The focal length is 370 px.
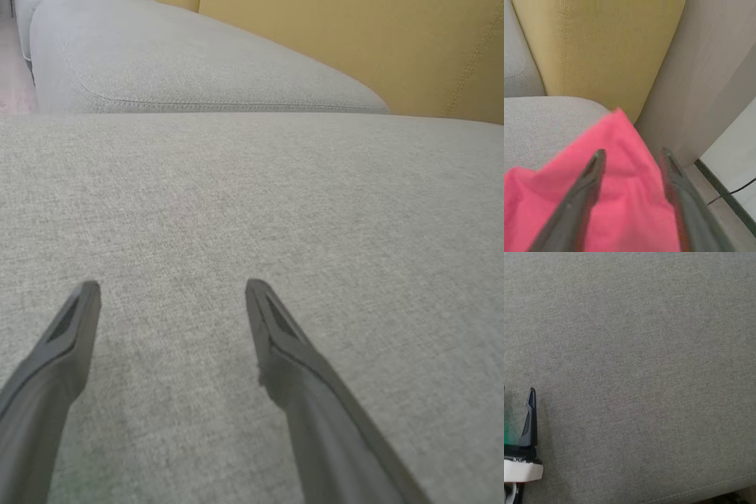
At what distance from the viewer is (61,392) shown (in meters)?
0.07

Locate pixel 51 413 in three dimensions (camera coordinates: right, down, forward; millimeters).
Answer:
(-38, 31, 63)

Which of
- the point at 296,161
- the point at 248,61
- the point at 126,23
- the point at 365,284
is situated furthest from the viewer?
the point at 126,23

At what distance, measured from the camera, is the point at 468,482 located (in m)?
0.10

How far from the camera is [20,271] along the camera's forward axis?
0.11 metres

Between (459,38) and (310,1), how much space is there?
1.301 ft

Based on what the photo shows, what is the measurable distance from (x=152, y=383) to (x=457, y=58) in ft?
2.48

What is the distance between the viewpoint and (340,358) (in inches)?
4.78

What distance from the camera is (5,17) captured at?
248.6 cm

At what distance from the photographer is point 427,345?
0.14 m

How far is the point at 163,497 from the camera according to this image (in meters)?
0.08

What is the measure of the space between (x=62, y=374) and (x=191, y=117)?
0.840 ft

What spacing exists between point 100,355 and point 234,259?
65 mm

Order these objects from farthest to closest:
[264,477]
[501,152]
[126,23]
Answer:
[126,23]
[501,152]
[264,477]

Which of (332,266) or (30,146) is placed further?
(30,146)

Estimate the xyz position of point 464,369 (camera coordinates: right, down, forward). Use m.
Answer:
(0.068, 0.038, 0.133)

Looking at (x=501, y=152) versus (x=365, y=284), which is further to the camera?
(x=501, y=152)

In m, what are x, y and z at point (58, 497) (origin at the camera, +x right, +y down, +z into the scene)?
(-0.041, 0.053, 0.070)

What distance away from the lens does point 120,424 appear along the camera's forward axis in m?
0.09

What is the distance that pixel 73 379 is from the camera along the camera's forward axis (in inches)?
2.89

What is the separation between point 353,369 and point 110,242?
0.10 meters

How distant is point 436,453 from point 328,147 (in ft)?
0.68

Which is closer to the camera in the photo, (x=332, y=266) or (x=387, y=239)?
(x=332, y=266)
